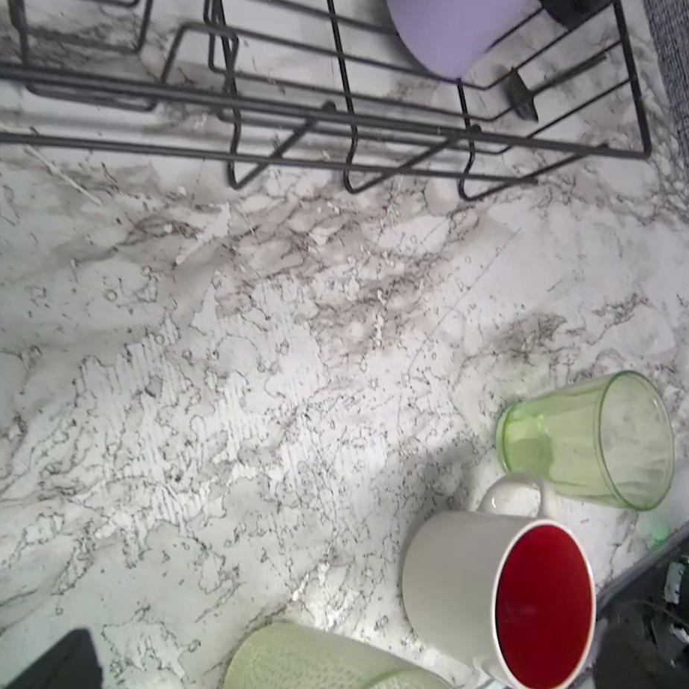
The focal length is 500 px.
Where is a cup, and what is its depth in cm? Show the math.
Pixel: (534, 626)
Endpoints: (427, 642), (584, 554)
Apparent size = sqrt((584 - 427)^2 + (642 - 554)^2) = 180 px
Real size ≈ 10.4 cm
Depth = focal length * real size / apparent size = 500 * 10.4 / 180 = 28.9 cm
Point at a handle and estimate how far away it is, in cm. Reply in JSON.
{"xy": [514, 482], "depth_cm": 33.3}
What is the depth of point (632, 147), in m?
0.531
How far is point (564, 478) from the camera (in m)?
0.324
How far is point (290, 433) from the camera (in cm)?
29.3
